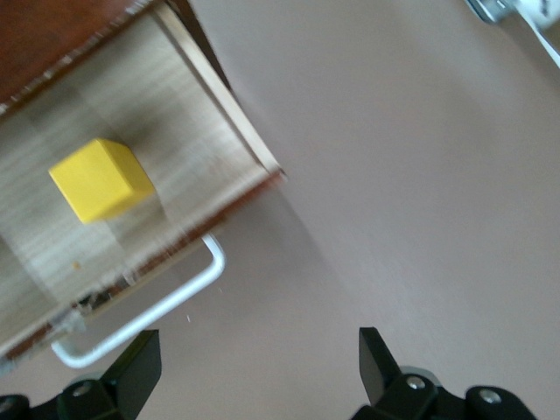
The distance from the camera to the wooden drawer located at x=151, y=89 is 30.3 cm.
